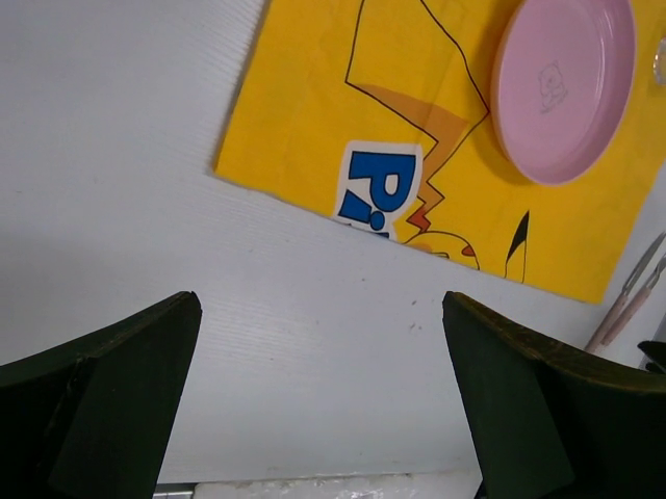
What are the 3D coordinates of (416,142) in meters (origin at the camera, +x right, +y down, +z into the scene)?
(0.070, -0.098, 0.353)

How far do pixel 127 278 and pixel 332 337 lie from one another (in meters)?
0.18

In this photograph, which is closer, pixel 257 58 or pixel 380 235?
pixel 257 58

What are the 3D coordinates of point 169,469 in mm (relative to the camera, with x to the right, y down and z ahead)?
(-141, 180, 339)

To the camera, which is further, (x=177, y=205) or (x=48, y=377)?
(x=177, y=205)

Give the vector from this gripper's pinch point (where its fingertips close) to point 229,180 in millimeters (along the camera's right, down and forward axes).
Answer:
(-71, -70, 143)

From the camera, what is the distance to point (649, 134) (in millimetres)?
511

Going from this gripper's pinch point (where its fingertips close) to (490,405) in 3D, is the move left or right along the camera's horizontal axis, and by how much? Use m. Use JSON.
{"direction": "right", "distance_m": 0.046}

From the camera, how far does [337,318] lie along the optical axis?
37.4 centimetres

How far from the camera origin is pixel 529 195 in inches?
17.36

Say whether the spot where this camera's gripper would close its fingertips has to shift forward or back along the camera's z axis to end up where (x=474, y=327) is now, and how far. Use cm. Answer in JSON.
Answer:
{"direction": "back", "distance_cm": 3.2}

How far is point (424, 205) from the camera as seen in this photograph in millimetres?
379

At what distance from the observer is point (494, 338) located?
102 mm

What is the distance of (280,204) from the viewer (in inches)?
12.43

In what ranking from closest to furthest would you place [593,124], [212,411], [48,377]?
[48,377] → [212,411] → [593,124]

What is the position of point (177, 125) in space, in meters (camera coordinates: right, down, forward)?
(-0.104, -0.085, 0.266)

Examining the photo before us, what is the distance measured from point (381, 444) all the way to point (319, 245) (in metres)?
0.25

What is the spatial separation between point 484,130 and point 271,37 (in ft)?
0.72

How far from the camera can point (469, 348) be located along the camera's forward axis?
12.2 centimetres

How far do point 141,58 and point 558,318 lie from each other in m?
0.55

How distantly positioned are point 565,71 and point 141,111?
15.79 inches

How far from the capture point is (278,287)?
336 mm

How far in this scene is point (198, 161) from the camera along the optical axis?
278 mm

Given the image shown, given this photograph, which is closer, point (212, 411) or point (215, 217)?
point (215, 217)

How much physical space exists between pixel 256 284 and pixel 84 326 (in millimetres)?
122

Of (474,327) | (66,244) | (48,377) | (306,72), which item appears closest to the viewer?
(48,377)

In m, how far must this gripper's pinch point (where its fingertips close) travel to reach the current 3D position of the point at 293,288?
0.20
